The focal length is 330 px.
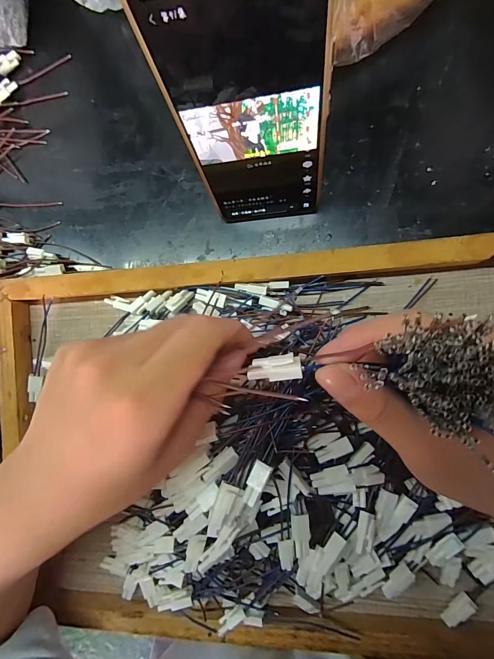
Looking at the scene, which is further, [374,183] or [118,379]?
[374,183]

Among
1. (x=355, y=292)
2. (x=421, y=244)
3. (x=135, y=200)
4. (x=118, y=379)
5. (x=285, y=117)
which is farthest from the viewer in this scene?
(x=135, y=200)

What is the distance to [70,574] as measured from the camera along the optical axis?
11.77 inches

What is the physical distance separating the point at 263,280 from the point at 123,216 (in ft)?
0.474

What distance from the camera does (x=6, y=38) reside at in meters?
0.298

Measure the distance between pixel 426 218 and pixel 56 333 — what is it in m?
0.331

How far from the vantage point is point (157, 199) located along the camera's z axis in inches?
11.34

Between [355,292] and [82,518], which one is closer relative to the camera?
[82,518]

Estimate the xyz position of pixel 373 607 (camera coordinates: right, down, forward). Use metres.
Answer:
(0.100, 0.219, 0.258)

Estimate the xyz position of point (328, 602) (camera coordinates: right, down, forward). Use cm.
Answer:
(6.4, 21.6, 26.0)

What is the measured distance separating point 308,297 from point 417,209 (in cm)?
10.7

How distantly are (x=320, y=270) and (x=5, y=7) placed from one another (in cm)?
35.3

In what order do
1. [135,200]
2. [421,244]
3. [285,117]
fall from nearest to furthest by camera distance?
[285,117] < [421,244] < [135,200]

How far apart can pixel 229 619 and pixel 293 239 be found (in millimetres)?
292

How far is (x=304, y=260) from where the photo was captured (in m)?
0.246

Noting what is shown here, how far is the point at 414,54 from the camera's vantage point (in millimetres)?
253

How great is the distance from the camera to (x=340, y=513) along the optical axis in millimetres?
236

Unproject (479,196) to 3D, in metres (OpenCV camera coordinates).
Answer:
(0.175, -0.100, 0.247)

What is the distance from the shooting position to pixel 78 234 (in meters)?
0.302

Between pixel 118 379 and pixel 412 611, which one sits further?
pixel 412 611

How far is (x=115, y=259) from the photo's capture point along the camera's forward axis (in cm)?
29.6

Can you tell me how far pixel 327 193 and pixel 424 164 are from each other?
7.4 centimetres

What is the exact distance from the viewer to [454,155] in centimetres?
24.9
